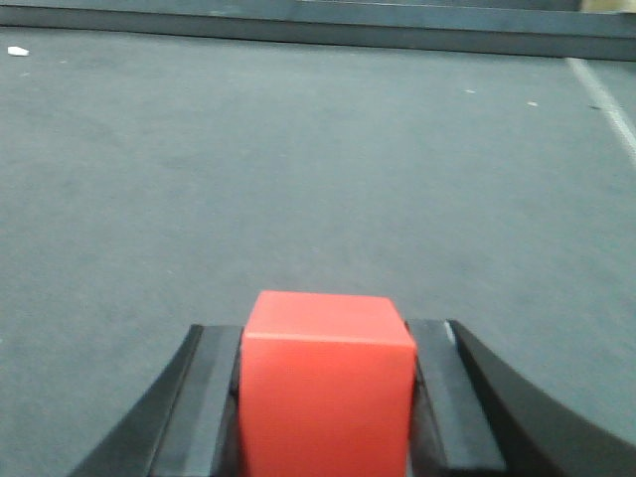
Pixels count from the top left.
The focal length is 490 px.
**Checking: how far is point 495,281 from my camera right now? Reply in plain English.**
45.8 centimeters from the camera.

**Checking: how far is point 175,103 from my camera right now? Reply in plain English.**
75.4 centimeters from the camera.

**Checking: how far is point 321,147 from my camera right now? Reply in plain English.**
65.3 centimeters from the camera.

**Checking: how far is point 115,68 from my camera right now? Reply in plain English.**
86.0 centimeters from the camera.

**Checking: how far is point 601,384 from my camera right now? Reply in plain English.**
37.2 centimeters from the camera.

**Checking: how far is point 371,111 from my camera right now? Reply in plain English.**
73.6 centimeters from the camera.

